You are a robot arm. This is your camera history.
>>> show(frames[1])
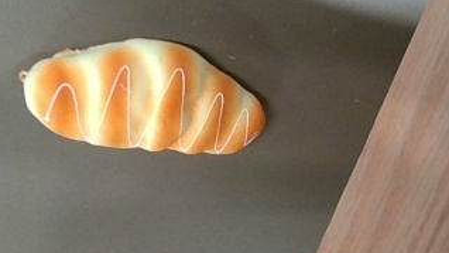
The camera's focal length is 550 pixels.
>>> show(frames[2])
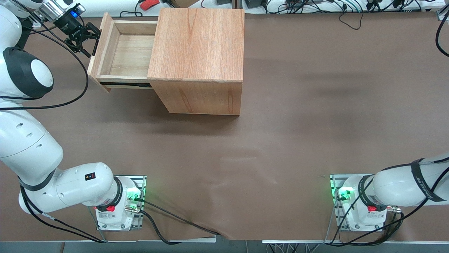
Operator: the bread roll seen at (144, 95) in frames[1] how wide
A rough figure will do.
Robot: 6 centimeters
